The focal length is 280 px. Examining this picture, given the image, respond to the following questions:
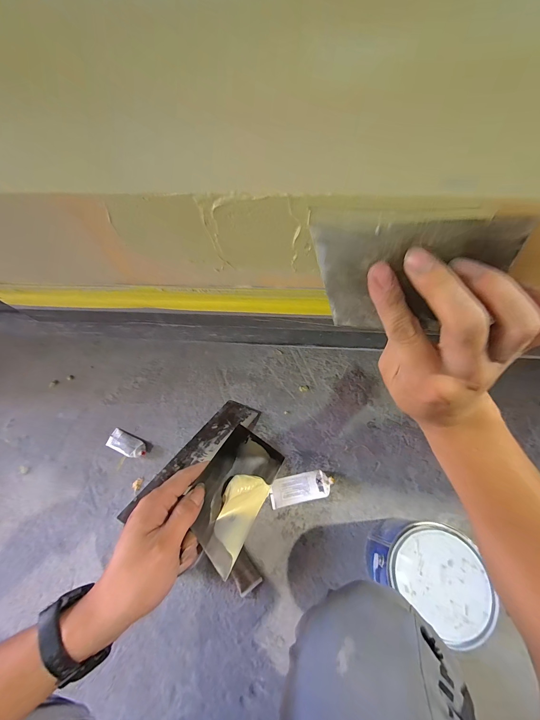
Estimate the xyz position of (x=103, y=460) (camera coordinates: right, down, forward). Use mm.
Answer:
(-389, 234, 659)

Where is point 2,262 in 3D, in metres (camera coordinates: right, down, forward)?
(-0.324, -0.118, 0.341)

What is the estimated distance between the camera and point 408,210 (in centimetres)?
15.0

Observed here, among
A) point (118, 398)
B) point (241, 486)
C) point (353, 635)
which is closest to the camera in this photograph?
point (353, 635)

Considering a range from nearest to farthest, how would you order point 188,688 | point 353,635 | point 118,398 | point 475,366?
1. point 475,366
2. point 353,635
3. point 188,688
4. point 118,398

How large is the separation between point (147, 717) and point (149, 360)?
0.672m

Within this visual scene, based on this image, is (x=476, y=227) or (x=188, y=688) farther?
(x=188, y=688)

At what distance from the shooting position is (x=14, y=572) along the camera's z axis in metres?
0.556

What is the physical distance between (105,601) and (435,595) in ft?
1.426

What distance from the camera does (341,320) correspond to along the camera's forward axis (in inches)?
8.01

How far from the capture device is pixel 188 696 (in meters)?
0.474

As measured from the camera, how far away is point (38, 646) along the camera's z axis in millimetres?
209

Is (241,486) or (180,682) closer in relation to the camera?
(241,486)

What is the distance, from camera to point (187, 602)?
20.80 inches

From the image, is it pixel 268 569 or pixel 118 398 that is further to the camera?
pixel 118 398

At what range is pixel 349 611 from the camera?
0.789ft

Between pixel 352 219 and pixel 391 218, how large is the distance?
21 mm

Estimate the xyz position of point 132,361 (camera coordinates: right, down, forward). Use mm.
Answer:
(-365, 4, 752)

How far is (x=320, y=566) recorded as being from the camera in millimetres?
548

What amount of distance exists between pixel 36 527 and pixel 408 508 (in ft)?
2.520

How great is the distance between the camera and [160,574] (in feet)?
0.737

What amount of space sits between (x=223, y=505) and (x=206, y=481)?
3.0 cm

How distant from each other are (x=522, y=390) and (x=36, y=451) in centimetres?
118.7
